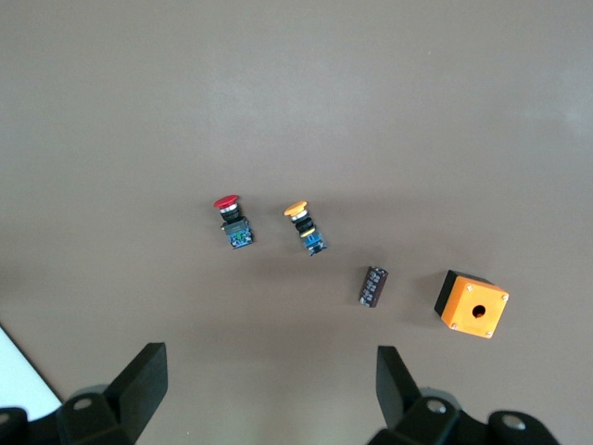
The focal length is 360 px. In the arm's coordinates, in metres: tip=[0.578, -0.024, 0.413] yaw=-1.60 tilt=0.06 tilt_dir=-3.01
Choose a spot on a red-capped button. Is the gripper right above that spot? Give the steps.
Red-capped button: at (227, 201)
Going straight down, the gripper lands at: (286, 215)
Offset right in the picture ≈ -0.088 m
Offset up in the picture ≈ 0.025 m
Picture right, in the arm's axes = (cos(yaw), sin(yaw)) = (cos(-1.60), sin(-1.60)) = (-0.029, -1.000)
Picture up, in the arm's axes = (-sin(yaw), cos(yaw)) = (1.000, -0.029)
Move = offset right · picture right + offset up · picture up = -0.088 · (-0.029, -1.000) + 0.025 · (1.000, -0.029) = (0.028, 0.087) m
New position = tip + move = (0.578, -0.024) + (0.028, 0.087) = (0.606, 0.063) m
Distance to move = √(0.028² + 0.087²) = 0.091 m
Lined up (within 0.02 m)? 0.091 ≥ 0.02, so no
